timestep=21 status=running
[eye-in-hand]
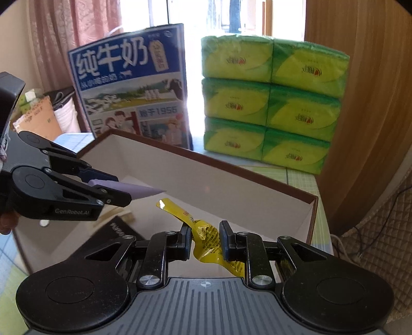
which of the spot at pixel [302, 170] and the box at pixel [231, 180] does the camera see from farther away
the spot at pixel [302, 170]
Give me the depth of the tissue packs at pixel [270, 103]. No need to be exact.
12 in
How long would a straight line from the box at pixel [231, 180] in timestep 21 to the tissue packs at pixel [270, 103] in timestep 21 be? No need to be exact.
7 in
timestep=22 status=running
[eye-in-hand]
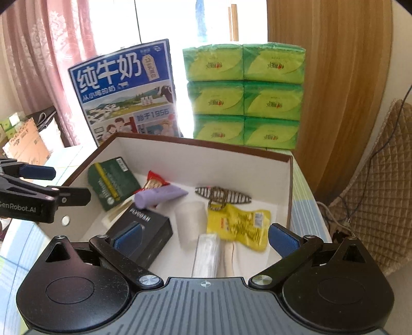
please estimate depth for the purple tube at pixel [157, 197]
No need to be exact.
13 in
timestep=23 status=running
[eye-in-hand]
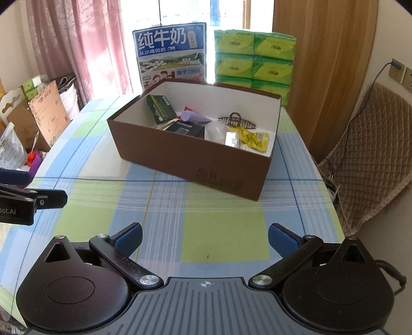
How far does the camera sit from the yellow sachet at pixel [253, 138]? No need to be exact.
18 in
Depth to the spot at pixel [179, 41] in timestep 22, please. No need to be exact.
57 in
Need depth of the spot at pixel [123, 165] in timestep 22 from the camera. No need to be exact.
15 in
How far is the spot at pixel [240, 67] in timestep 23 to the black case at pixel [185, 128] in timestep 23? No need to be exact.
12 in
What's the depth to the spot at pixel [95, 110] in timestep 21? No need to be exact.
13 in
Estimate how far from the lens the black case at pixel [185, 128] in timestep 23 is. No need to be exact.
18 in
